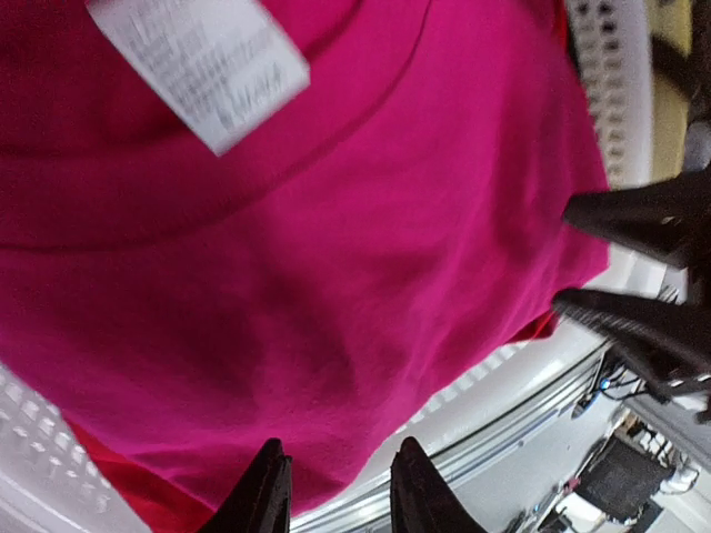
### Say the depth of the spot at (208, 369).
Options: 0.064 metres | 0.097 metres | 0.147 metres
0.097 metres

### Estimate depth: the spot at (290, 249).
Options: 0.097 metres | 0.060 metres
0.097 metres

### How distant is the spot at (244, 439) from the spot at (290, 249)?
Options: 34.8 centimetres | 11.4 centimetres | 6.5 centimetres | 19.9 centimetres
6.5 centimetres

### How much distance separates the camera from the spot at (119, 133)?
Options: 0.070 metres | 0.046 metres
0.070 metres

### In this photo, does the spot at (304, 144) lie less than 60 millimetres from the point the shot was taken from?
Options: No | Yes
No

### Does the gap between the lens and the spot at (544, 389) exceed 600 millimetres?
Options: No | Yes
No

